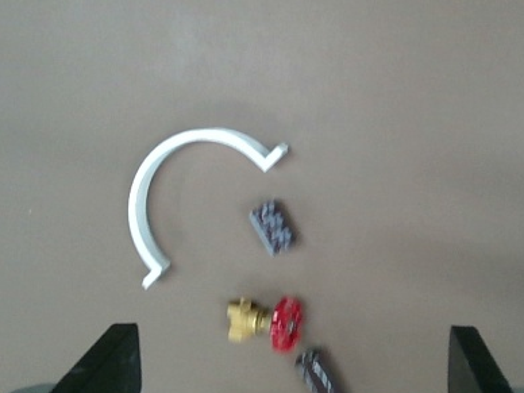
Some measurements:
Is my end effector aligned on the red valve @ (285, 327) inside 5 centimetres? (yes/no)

No.

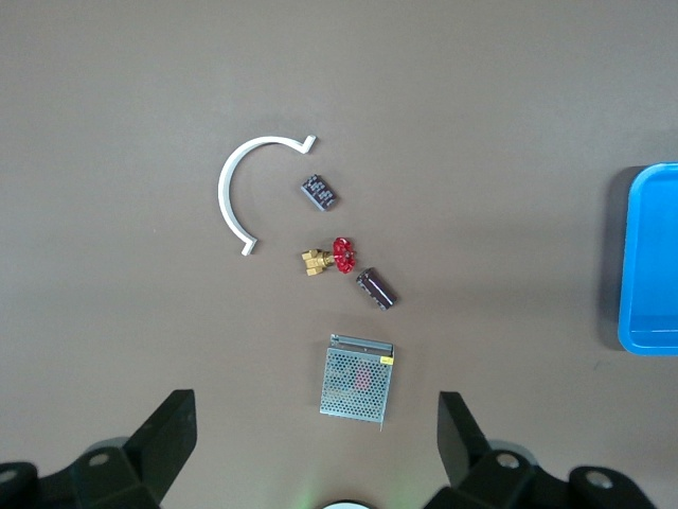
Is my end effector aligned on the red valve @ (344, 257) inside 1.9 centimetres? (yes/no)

No.

